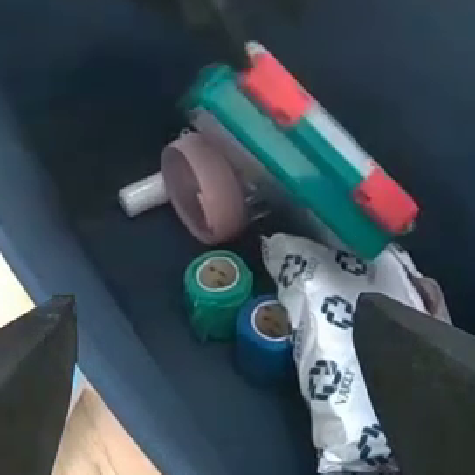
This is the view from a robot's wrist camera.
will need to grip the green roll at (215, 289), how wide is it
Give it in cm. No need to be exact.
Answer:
Around 5 cm.
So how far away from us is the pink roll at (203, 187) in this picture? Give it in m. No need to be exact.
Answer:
Around 0.41 m.
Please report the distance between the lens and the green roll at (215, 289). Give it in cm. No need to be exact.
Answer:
Around 40 cm.
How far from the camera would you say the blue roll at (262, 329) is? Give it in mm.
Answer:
Around 377 mm.
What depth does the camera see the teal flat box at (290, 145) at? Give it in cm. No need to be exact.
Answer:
Around 31 cm.
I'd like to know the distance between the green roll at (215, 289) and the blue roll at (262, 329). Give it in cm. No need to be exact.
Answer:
Around 4 cm.
